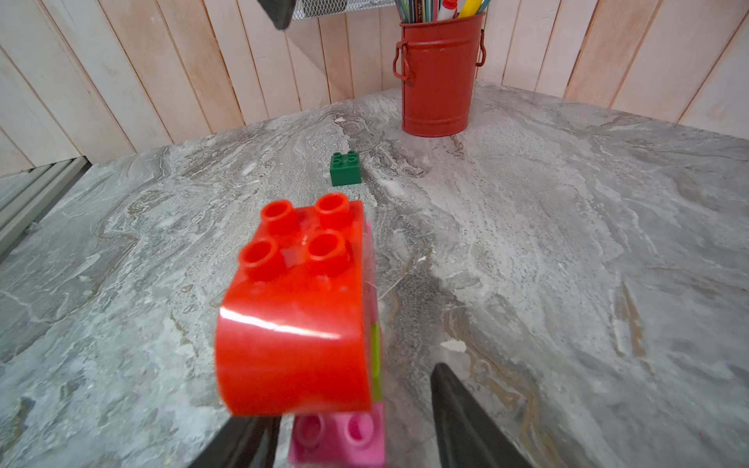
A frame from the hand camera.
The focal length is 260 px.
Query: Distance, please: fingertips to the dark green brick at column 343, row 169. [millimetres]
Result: 213 millimetres
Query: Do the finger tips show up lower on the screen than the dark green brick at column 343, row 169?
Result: yes
